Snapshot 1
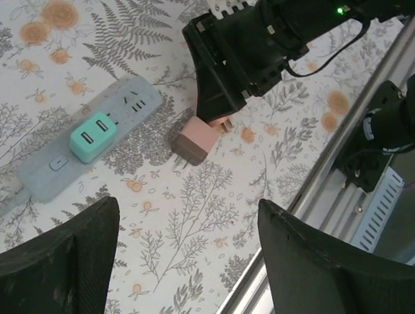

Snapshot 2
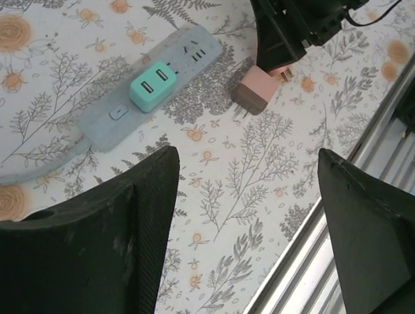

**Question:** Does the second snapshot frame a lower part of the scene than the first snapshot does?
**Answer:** Yes

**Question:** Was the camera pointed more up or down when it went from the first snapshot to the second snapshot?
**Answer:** Down

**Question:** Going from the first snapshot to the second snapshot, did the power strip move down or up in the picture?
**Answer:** Up

